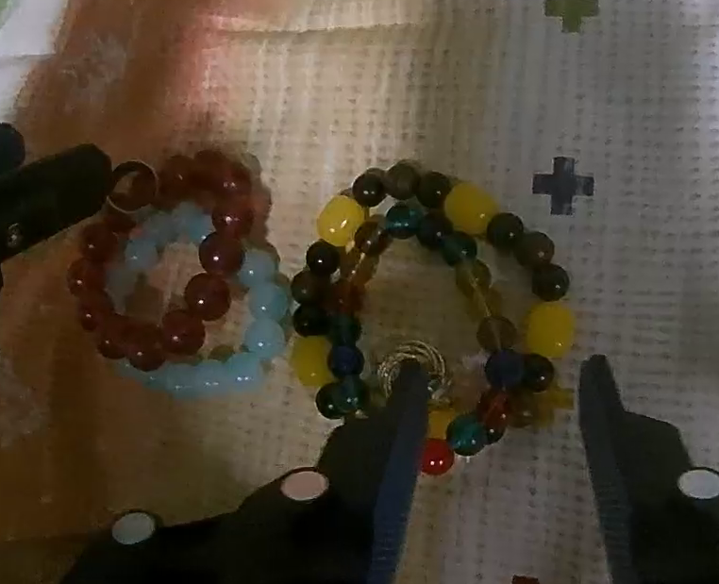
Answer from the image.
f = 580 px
(1) Okay, the striped cloth at column 704, row 94 versus the spot at column 91, row 529: which one's closer to the camera?
(A) the striped cloth at column 704, row 94
(B) the spot at column 91, row 529
Solution: A
(2) The spot at column 447, row 461 — depth?
(A) 133 millimeters
(B) 284 millimeters
Solution: A
(3) What distance separates the spot at column 645, row 247 from the camera?
(A) 132 millimeters
(B) 84 millimeters
Solution: A
(4) Taking depth into account, what's the distance between the striped cloth at column 704, row 94 and the spot at column 447, row 461?
(A) 74 millimeters
(B) 118 millimeters
Solution: B
(5) What's the distance to the spot at column 143, row 458 from the camera position?
(A) 260 millimeters
(B) 175 millimeters
Solution: B
(6) The spot at column 668, row 58 or the spot at column 601, row 393: which one is farther away from the camera?
(A) the spot at column 668, row 58
(B) the spot at column 601, row 393
Solution: A
(7) What is the depth value of the spot at column 337, row 106?
(A) 111 millimeters
(B) 265 millimeters
(C) 71 millimeters
(D) 171 millimeters
Solution: D
(8) Length of the straight line joining the spot at column 645, row 247 and the spot at column 601, row 393?
(A) 275 millimeters
(B) 160 millimeters
(C) 94 millimeters
(D) 55 millimeters
Solution: D
